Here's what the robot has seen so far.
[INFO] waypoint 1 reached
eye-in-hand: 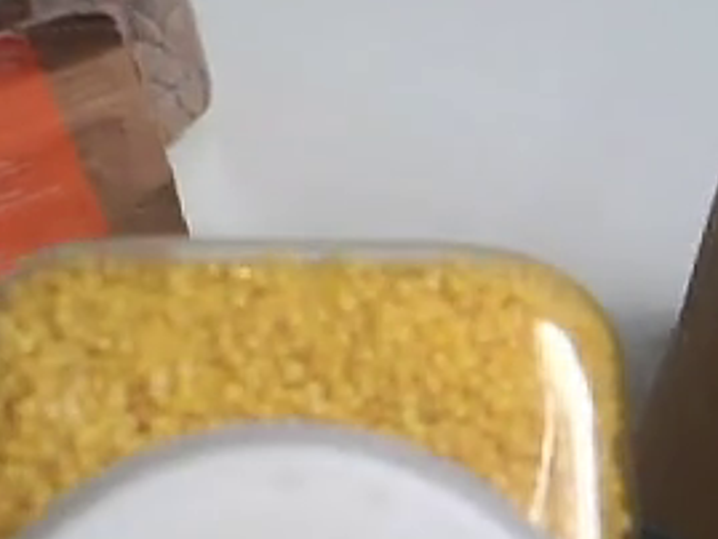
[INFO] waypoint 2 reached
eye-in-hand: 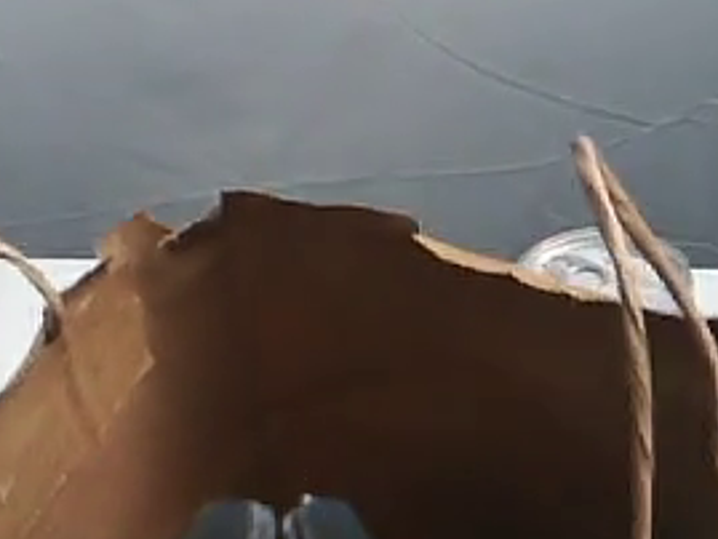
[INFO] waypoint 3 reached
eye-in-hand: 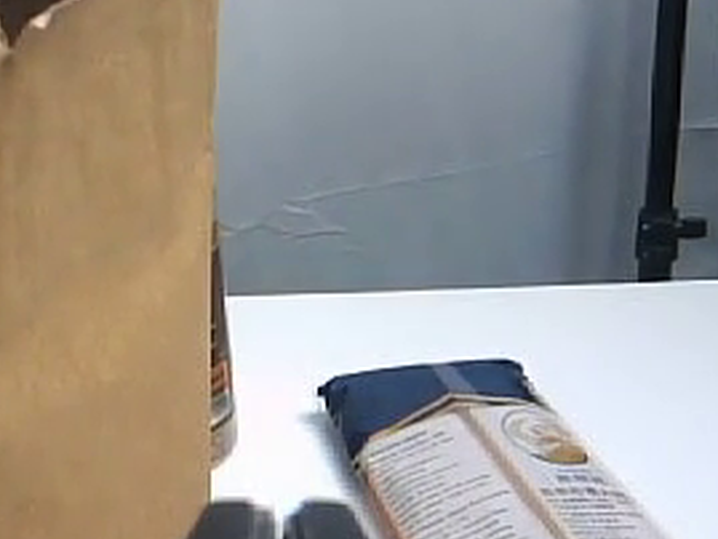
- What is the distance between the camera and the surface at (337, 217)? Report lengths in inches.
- 38.5 inches.
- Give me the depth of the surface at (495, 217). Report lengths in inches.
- 38.8 inches.
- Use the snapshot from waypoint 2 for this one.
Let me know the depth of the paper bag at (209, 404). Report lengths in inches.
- 17.2 inches.
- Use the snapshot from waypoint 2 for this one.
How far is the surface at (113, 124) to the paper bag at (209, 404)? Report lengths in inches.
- 26.2 inches.
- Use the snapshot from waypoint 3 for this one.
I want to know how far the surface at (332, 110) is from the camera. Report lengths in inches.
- 37.2 inches.
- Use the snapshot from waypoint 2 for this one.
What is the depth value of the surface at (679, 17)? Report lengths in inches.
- 36.5 inches.
